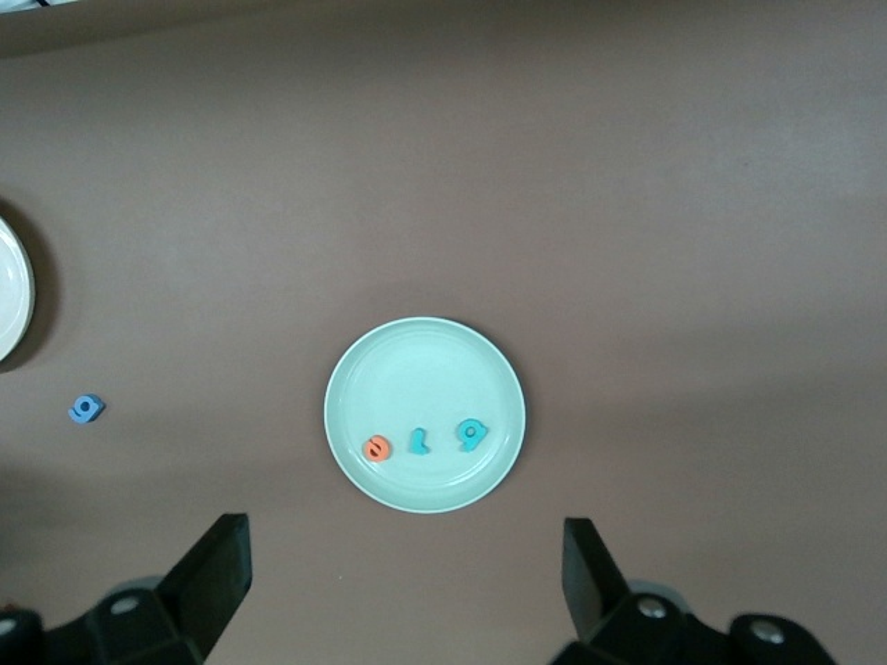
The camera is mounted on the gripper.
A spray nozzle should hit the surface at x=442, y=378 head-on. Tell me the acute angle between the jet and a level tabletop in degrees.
90°

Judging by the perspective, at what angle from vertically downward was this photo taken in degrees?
8°

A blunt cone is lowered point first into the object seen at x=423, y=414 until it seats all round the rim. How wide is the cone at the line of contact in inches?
7 inches

